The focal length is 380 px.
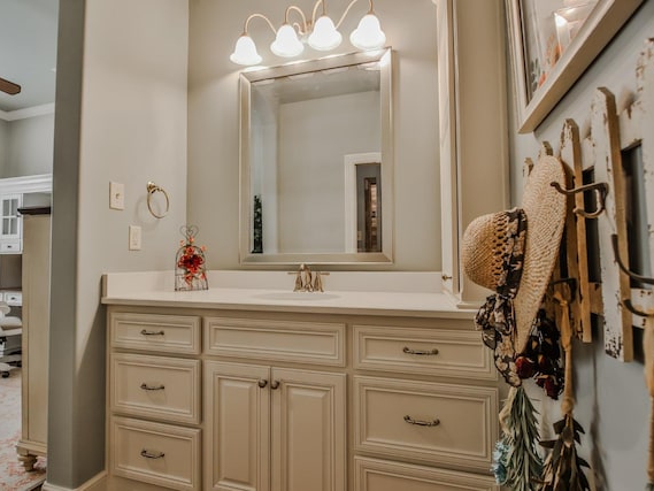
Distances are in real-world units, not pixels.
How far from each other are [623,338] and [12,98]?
5680 millimetres

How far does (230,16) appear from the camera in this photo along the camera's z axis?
218 cm

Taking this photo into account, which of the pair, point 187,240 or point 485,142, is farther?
point 187,240

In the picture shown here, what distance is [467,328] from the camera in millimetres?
1168

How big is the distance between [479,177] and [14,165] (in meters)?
5.61

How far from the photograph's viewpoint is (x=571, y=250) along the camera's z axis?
597 mm

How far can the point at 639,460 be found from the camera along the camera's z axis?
0.49m

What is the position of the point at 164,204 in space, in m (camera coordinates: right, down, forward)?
(-0.89, -0.23, 2.02)

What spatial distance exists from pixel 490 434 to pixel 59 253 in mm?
1727

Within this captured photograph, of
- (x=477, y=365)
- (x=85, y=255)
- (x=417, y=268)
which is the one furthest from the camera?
(x=417, y=268)

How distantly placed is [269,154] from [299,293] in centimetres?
81

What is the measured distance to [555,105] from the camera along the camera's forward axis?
747 millimetres

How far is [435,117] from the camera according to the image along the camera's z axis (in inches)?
71.6

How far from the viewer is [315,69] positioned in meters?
2.00

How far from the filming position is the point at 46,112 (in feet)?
14.4

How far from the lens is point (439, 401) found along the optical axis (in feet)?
3.87

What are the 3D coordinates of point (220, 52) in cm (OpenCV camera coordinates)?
(-64, -114, 220)

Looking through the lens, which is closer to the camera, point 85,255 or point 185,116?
point 85,255

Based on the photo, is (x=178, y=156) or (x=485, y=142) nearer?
(x=485, y=142)

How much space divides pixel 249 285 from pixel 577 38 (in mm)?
1745

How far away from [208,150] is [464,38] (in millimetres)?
1517

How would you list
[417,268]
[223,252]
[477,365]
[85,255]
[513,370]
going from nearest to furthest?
[513,370] → [477,365] → [85,255] → [417,268] → [223,252]

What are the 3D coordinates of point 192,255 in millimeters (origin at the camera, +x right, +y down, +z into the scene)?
(-710, 54, 1946)
